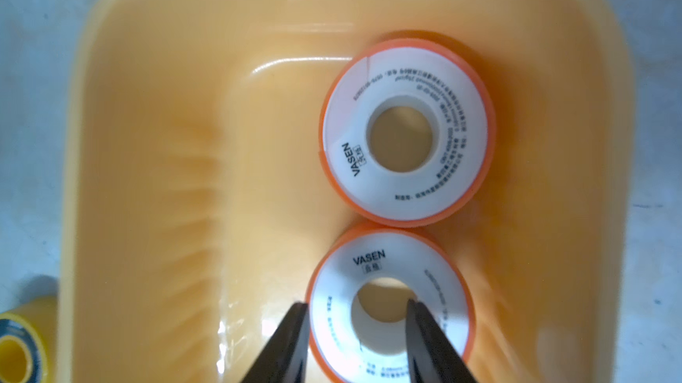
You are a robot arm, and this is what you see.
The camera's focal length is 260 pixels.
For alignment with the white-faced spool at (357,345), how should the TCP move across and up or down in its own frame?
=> Right: 0.4 cm and down: 2.3 cm.
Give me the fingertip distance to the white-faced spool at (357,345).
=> Approximately 2.4 cm.
